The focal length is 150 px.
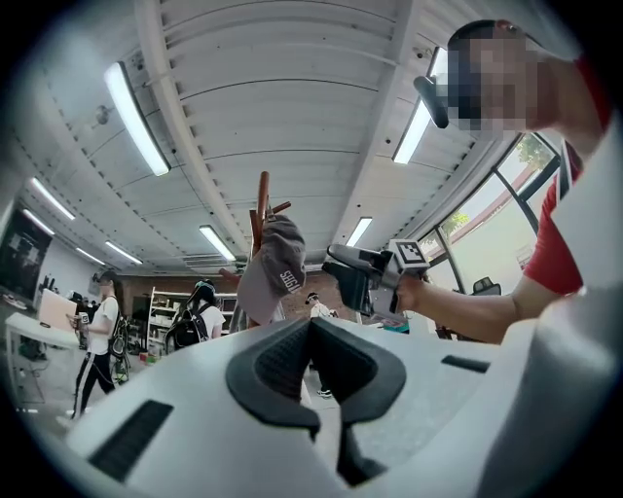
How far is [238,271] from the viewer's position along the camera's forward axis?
355.2 centimetres

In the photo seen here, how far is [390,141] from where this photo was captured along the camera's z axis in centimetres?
140.8

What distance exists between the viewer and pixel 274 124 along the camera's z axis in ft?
3.832

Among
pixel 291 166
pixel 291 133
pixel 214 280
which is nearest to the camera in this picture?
pixel 291 133

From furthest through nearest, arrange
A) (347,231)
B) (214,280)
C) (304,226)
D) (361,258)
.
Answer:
(214,280) → (347,231) → (304,226) → (361,258)

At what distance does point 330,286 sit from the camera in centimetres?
397.9

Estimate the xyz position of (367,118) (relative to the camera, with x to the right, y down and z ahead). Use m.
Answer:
(0.574, -1.348, 1.174)

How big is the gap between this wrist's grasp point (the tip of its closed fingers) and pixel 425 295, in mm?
202

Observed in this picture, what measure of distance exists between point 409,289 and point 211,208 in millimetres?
2590

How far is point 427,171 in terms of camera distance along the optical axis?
1.807m

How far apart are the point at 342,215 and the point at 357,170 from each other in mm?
873

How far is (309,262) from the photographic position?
13.415 feet

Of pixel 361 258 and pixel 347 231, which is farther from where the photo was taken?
pixel 347 231

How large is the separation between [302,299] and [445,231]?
381.9 centimetres

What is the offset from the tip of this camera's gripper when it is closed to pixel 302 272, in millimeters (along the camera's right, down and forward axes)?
(-29, 1, 202)

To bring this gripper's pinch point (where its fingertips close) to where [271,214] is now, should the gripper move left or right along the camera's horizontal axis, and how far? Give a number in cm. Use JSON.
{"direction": "left", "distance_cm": 12.7}

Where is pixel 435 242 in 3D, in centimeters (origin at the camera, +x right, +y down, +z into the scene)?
(289.3, -12.0, 284.8)

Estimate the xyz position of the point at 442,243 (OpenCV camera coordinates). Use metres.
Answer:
(2.828, -0.090, 2.575)

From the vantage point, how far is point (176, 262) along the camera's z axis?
122.15 inches

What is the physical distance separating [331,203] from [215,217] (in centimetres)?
196.0

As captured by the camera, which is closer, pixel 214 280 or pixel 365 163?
pixel 365 163

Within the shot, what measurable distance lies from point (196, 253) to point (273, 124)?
11.458ft

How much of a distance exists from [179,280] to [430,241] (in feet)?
22.709

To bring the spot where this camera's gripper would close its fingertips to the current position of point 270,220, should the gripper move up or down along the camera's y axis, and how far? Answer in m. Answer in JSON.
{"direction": "up", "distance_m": 0.127}

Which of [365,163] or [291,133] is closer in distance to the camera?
[291,133]

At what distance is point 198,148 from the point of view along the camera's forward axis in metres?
1.186

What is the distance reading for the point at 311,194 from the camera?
209.8 centimetres
